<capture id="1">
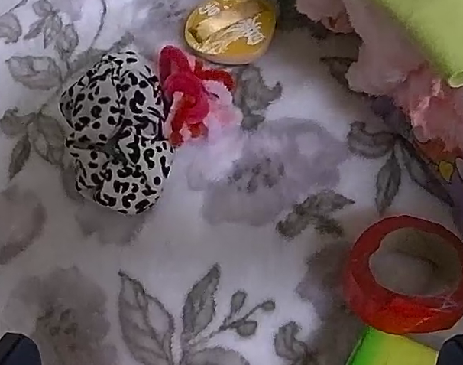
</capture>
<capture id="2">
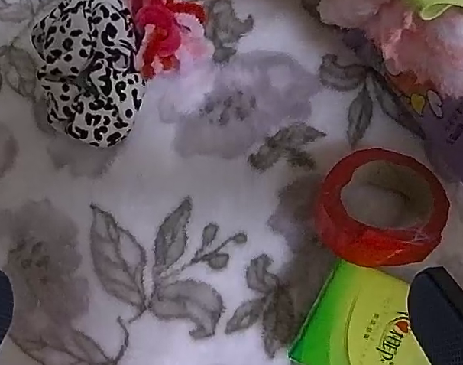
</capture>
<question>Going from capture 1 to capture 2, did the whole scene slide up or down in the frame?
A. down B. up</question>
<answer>B. up</answer>
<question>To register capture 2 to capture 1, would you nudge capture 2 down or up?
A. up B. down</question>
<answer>B. down</answer>
